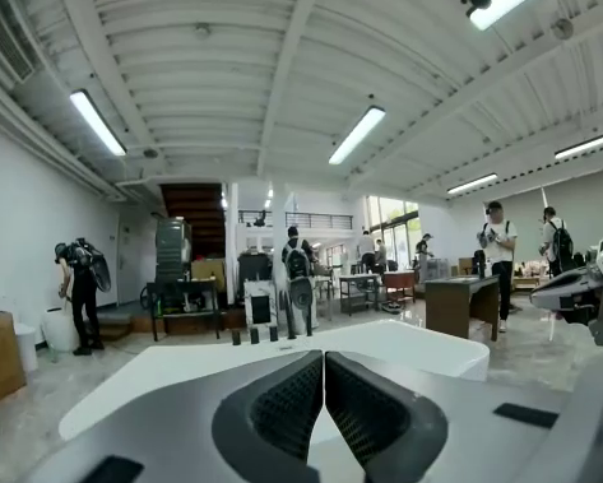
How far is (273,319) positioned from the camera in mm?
2690

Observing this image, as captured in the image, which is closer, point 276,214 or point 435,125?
point 435,125

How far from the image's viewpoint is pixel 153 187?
3101 mm

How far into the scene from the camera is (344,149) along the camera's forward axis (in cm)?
235.8

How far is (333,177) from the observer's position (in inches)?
146.28

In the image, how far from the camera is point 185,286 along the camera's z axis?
2537 mm

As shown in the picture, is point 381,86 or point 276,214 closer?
point 381,86

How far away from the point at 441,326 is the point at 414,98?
247.4cm

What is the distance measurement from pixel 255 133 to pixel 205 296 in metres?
2.682

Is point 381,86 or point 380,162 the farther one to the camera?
point 380,162

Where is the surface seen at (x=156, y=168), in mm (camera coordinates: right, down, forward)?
(-2390, -1207, 2720)

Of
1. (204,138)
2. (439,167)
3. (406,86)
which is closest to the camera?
(406,86)

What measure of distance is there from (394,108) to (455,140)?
1334 mm

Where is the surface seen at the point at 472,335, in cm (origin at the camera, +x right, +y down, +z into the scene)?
(194.2, 107.0, 155.5)

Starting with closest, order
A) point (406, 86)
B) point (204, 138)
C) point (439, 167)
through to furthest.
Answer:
1. point (406, 86)
2. point (204, 138)
3. point (439, 167)

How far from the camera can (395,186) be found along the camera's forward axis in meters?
4.140

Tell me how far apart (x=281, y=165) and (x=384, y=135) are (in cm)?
177.4

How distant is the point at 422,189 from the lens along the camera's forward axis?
3.923 meters

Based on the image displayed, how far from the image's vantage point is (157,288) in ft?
7.849

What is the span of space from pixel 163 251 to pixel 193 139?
1.850 m

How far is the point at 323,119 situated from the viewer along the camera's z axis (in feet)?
7.281

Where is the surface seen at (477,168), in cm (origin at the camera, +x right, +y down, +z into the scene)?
(347.5, -154.3, 285.0)

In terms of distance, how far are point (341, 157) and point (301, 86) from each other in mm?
1077
